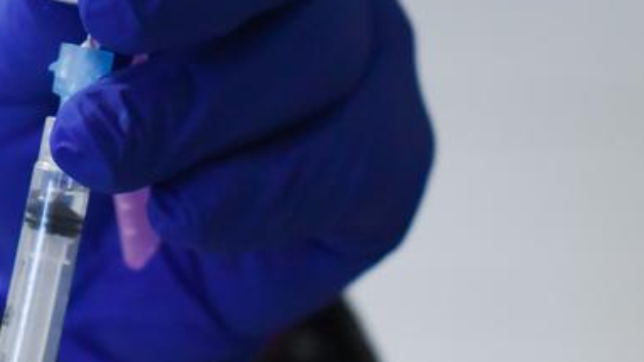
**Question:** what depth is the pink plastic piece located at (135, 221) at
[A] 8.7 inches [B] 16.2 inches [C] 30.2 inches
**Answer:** [B]

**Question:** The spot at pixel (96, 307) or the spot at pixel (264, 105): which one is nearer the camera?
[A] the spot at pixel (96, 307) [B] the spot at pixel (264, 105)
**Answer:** [B]

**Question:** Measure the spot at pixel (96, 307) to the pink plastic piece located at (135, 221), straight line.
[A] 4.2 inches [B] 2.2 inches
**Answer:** [B]

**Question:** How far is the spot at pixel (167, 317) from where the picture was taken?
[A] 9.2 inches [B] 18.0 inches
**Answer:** [B]

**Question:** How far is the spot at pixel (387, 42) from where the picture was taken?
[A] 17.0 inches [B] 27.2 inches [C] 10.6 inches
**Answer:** [A]

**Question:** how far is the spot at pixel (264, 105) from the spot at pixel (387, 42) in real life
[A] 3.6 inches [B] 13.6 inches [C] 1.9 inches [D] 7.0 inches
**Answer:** [C]

